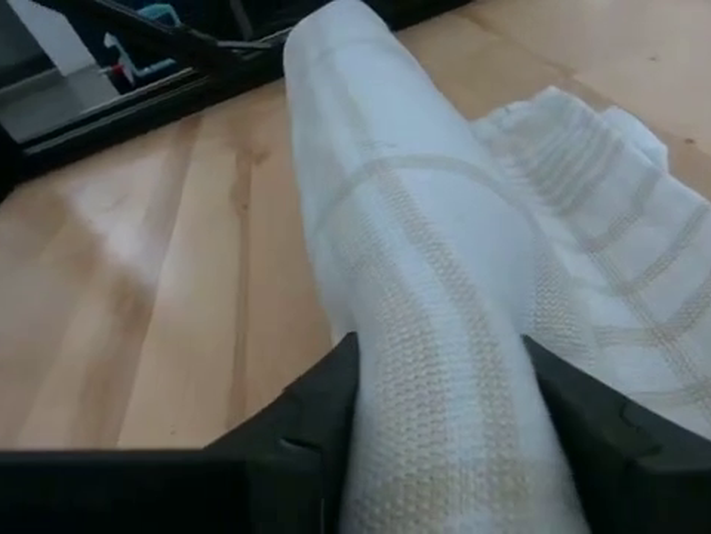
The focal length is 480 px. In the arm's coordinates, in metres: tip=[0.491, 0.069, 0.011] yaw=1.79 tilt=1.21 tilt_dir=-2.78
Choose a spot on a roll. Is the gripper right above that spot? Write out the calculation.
Roll: pixel (411, 297)
Where the gripper would land: (444, 351)
Error right in the picture: about -0.001 m
Error up in the picture: about -0.003 m
Picture right, in the arm's axes = (cos(yaw), sin(yaw)) = (cos(1.79), sin(1.79)) = (-0.217, 0.976)
Picture up, in the arm's axes = (-sin(yaw), cos(yaw)) = (-0.976, -0.217)
Move = error right * picture right + error up * picture up = -0.001 * (-0.217, 0.976) + (-0.003) * (-0.976, -0.217) = (0.003, 0.000) m
New position = tip + move = (0.491, 0.069) + (0.003, 0.000) = (0.494, 0.069) m
Length of the move = sqrt(0.003^2 + 0.000^2) = 0.003 m
Lined up (within 0.02 m)? 0.003 < 0.02, so yes
